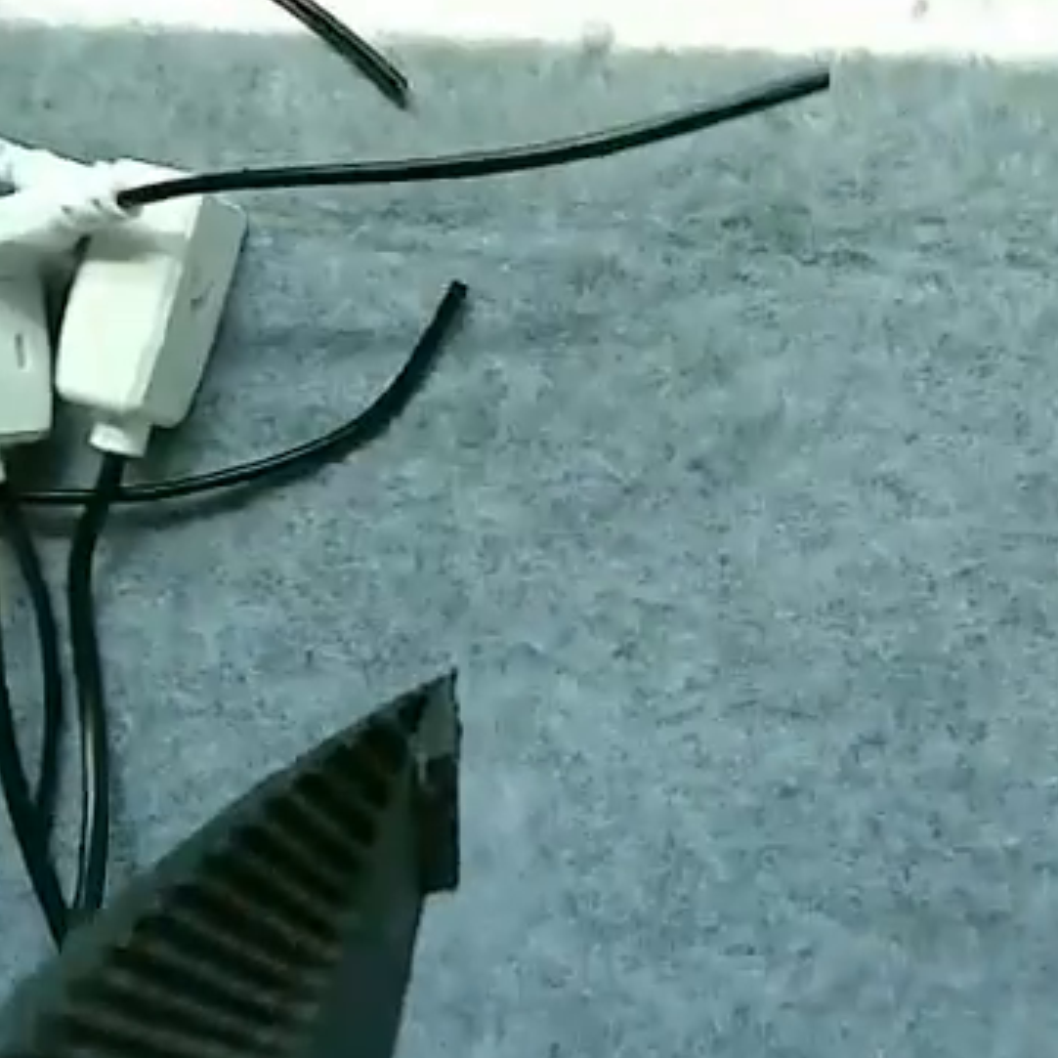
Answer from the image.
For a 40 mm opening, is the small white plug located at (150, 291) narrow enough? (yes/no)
Yes.
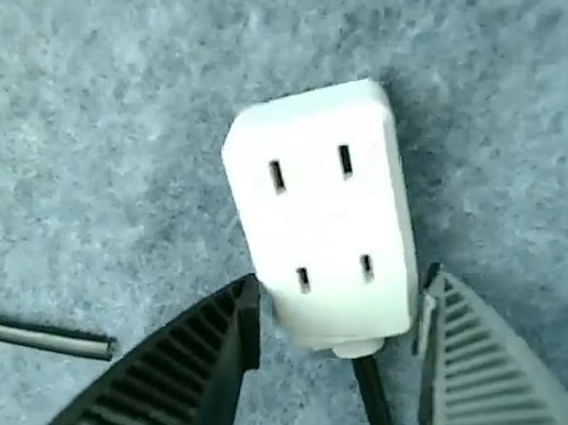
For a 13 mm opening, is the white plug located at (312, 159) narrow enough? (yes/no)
No.
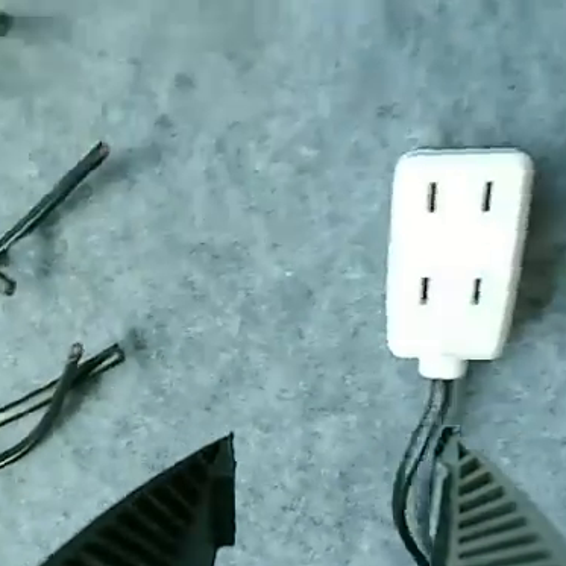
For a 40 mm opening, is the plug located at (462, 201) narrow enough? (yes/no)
Yes.
